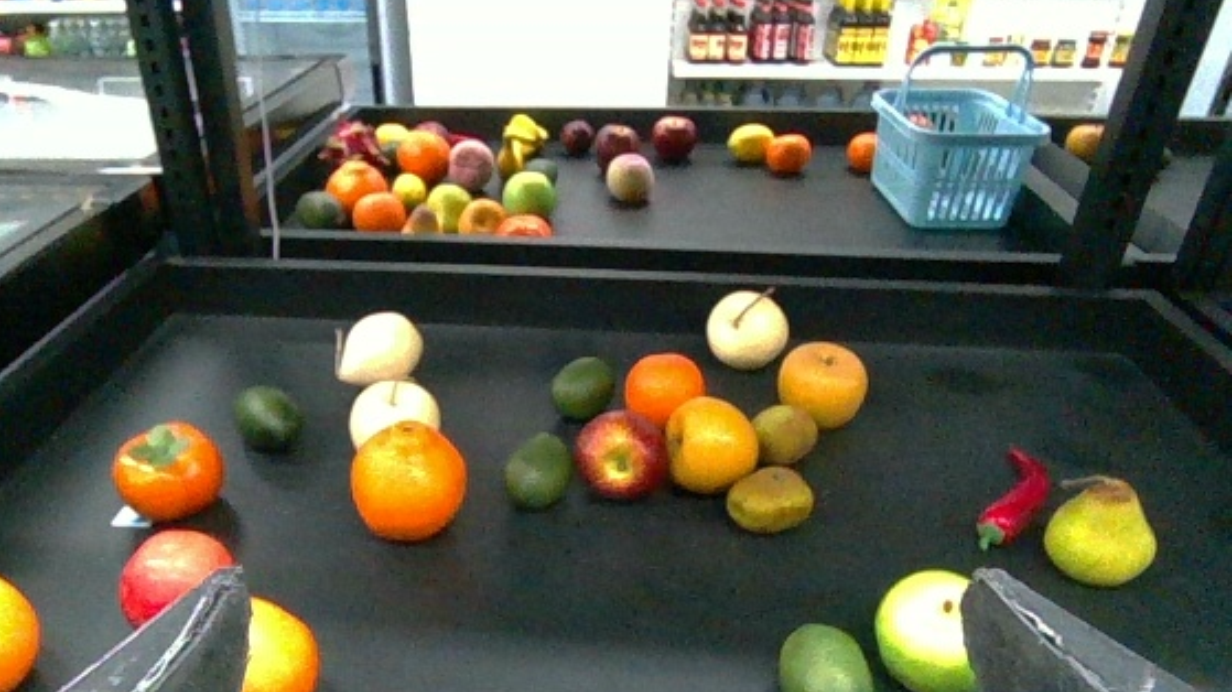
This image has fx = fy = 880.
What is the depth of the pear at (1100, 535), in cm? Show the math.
Physical size ≈ 8.1 cm
Opposite edges: (1100, 477), (1100, 585)
Apparent size = 585 - 477 = 108 px
Depth = focal length · physical size / apparent size = 880 · 8.1 / 108 = 66.0 cm
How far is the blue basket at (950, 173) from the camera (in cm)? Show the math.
Physical size ≈ 26.9 cm
Opposite edges: (878, 136), (1047, 136)
Apparent size = 1047 - 878 = 169 px
Depth = focal length · physical size / apparent size = 880 · 26.9 / 169 = 140.1 cm
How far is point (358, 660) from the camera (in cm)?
62.5
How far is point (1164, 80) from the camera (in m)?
0.89
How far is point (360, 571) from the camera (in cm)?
70.4
